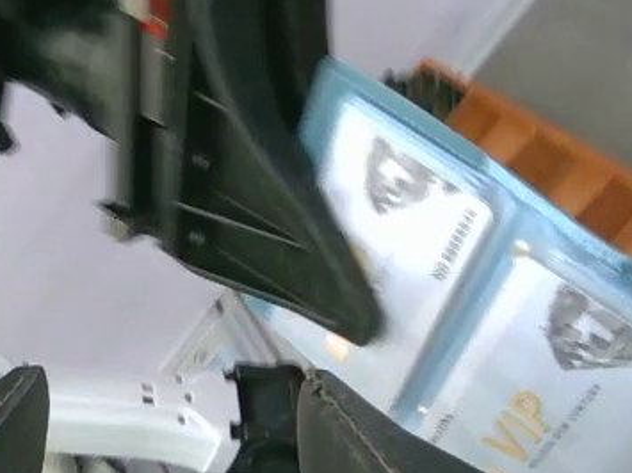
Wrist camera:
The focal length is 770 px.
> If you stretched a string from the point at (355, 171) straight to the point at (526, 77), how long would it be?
The segment joining the point at (355, 171) and the point at (526, 77) has a length of 520 mm.
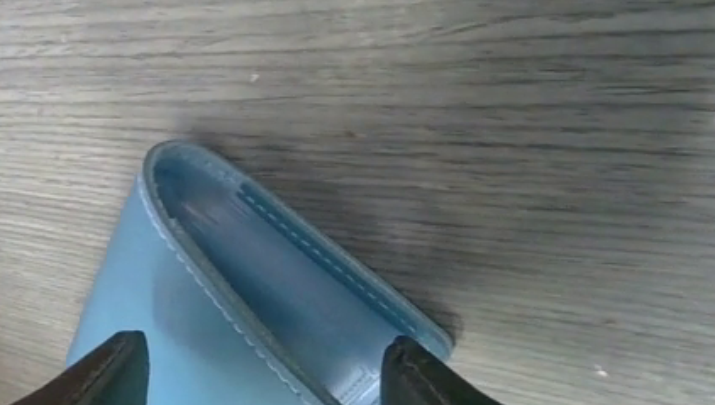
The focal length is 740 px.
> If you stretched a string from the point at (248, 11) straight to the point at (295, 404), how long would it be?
The segment joining the point at (248, 11) and the point at (295, 404) has a length of 72 mm.
